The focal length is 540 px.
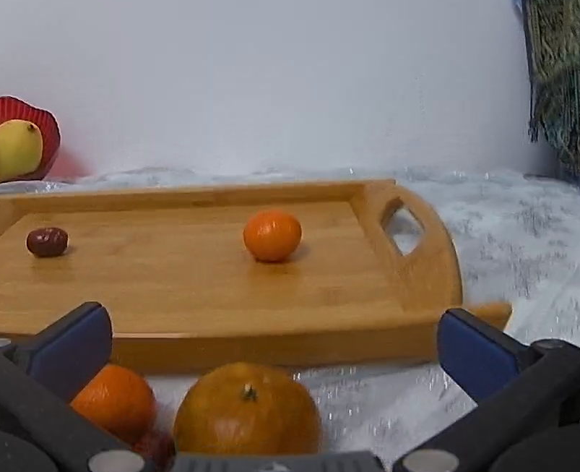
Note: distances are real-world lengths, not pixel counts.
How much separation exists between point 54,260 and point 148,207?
125 mm

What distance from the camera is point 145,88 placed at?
756 mm

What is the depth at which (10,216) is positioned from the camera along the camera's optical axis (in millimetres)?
441

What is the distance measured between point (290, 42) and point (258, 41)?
0.155ft

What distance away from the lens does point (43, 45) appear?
72.7 cm

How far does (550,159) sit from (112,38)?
720 mm

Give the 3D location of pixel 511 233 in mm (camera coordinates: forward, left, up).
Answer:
(409, -179, -1)

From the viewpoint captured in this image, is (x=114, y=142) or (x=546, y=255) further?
(x=114, y=142)

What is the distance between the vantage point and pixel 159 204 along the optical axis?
468 mm

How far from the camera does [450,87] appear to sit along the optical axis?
76.8cm

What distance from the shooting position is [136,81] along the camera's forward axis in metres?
0.752

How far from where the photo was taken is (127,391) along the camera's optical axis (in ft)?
0.639

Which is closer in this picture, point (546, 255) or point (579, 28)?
point (546, 255)

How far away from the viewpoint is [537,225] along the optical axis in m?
0.427

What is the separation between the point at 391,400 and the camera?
0.742ft

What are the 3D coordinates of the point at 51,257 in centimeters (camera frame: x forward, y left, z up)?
(36.3, 17.2, -1.8)

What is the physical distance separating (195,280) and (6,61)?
2.073ft

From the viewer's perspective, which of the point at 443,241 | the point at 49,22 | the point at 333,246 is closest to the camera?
the point at 443,241

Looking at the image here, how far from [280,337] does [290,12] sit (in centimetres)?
61.5

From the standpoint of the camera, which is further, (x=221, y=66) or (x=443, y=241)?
(x=221, y=66)

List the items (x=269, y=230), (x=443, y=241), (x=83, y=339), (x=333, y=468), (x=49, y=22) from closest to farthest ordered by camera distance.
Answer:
(x=333, y=468) < (x=83, y=339) < (x=443, y=241) < (x=269, y=230) < (x=49, y=22)

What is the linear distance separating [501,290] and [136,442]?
0.740ft

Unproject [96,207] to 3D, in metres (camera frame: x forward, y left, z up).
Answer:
(0.466, 0.175, 0.024)
